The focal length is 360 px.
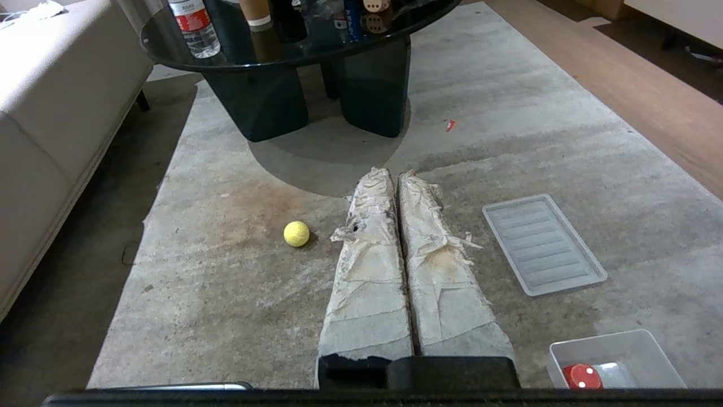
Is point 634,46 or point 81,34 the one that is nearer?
point 81,34

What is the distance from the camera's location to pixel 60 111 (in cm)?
99.5

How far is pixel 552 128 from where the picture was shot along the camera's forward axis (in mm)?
1168

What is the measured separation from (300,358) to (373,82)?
0.791 metres

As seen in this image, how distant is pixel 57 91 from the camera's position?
99.8 cm

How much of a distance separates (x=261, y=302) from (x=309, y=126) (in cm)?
71.8

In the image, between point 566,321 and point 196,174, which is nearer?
point 566,321

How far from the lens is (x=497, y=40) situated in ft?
5.422

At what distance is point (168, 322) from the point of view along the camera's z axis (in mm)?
862

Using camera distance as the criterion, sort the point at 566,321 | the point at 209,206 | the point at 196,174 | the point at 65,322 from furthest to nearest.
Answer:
the point at 196,174 → the point at 209,206 → the point at 65,322 → the point at 566,321

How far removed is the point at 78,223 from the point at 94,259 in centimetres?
20.7

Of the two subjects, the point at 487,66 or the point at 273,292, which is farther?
the point at 487,66

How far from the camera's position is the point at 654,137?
1.085m

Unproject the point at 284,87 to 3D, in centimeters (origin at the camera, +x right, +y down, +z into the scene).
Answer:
(-25.6, -38.9, 120.2)

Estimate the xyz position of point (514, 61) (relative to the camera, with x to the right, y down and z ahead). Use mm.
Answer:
(630, -592, 1497)

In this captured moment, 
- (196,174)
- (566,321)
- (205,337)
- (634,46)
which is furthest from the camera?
(634,46)

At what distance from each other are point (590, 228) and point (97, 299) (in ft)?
4.144

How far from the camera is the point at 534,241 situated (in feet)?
2.880

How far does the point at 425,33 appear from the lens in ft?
5.907

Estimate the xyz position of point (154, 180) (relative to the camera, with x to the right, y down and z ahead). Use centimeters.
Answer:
(-72.0, -8.4, 125.6)

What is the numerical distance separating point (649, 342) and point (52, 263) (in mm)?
1459

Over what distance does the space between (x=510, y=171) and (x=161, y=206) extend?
108.2 cm

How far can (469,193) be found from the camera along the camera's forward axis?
1017 mm
